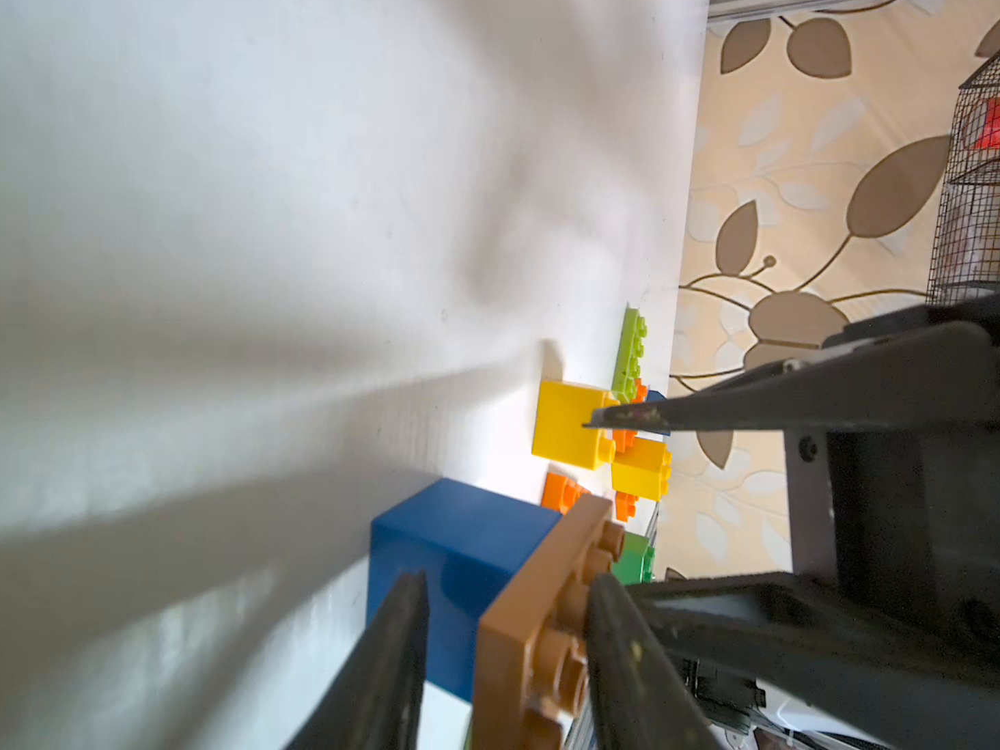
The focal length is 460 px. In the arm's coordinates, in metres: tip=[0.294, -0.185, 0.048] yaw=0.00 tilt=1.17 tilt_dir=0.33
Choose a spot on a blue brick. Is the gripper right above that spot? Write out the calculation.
Blue brick: pixel (461, 532)
Going straight down, the gripper lands at: (473, 586)
Error right in the picture ≈ 0.009 m, after correcting for the viewing angle (in raw pixels, the point is left of the landing spot)
Error up in the picture ≈ 0.004 m
Picture right, in the arm's axes = (cos(yaw), sin(yaw)) = (cos(0.00), sin(0.00)) = (1.000, 0.000)
Picture up, in the arm's axes = (-sin(yaw), cos(yaw)) = (0.000, 1.000)
Move = error right × picture right + error up × picture up = 0.009 × (1.000, 0.000) + 0.004 × (0.000, 1.000) = (0.009, 0.004) m
Target = tip + move = (0.294, -0.185) + (0.009, 0.004) = (0.303, -0.181) m
Length of the move = √(0.009² + 0.004²) = 0.010 m
Lined up (within 0.02 m)? 0.010 < 0.02, so yes
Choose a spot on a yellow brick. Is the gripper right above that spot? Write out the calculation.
Yellow brick: pixel (570, 444)
Going straight down, the gripper lands at: (473, 586)
Error right in the picture ≈ 0.103 m
Error up in the picture ≈ -0.009 m, after correcting for the viewing angle (in raw pixels, the point is above the landing spot)
Picture right, in the arm's axes = (cos(yaw), sin(yaw)) = (cos(0.00), sin(0.00)) = (1.000, 0.000)
Picture up, in the arm's axes = (-sin(yaw), cos(yaw)) = (0.000, 1.000)
Move = error right × picture right + error up × picture up = 0.103 × (1.000, 0.000) + (-0.009) × (0.000, 1.000) = (0.103, -0.009) m
Target = tip + move = (0.294, -0.185) + (0.103, -0.009) = (0.397, -0.194) m
Length of the move = √(0.103² + (-0.009)²) = 0.103 m
Lined up (within 0.02 m)? 0.103 ≥ 0.02, so no
